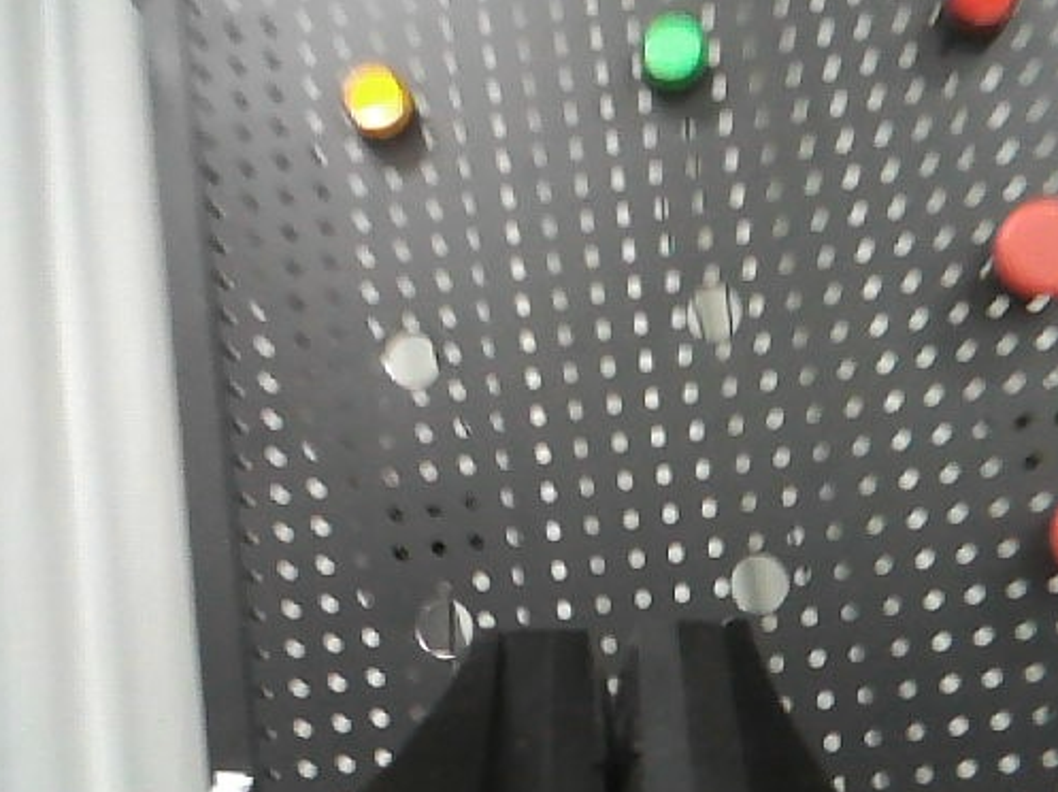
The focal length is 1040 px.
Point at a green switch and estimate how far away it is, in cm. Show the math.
Pixel: (673, 39)
Endpoints: (675, 13), (675, 90)
Size in pixels = 90 - 13 = 77 px
Real size: about 3.2 cm
Depth = focal length * real size / size in pixels = 1040 * 3.2 / 77 = 43.2 cm
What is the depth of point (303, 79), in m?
0.46
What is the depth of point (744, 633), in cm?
11.0
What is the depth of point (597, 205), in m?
0.43
